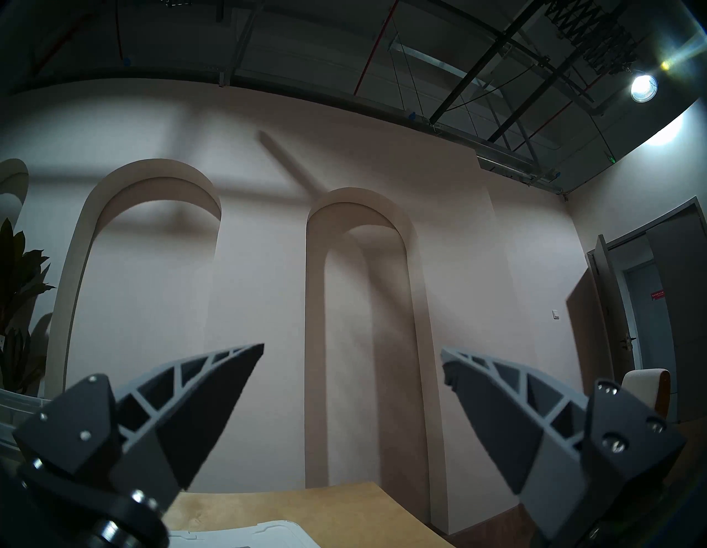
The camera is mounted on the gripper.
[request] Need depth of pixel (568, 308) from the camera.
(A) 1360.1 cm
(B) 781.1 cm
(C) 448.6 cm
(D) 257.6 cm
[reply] (D)
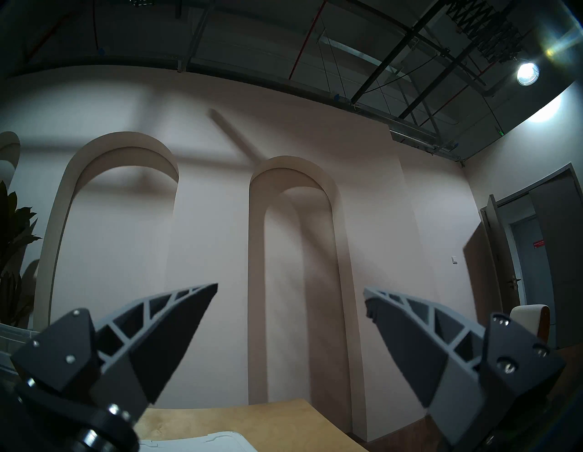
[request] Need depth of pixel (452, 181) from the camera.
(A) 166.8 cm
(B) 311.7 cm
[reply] (B)
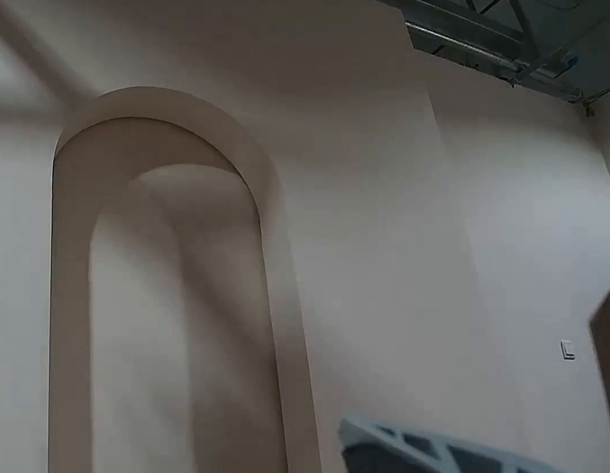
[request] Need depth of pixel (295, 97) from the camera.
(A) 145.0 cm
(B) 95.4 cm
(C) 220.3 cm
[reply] (C)
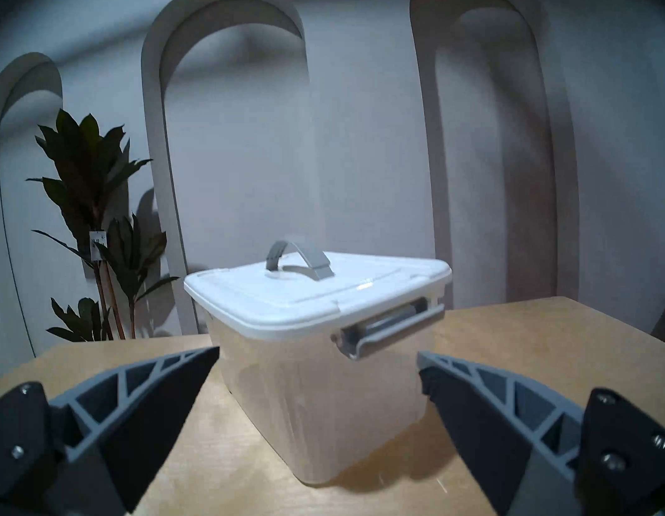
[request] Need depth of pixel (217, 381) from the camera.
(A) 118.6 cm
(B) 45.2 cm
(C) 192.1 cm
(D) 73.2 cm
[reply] (B)
